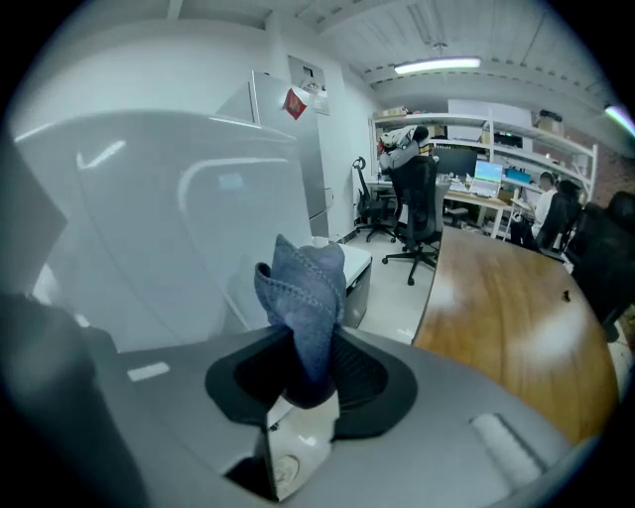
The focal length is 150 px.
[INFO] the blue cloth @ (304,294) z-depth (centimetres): 9.3
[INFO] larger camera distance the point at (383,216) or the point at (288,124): point at (383,216)
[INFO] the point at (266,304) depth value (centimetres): 9.9
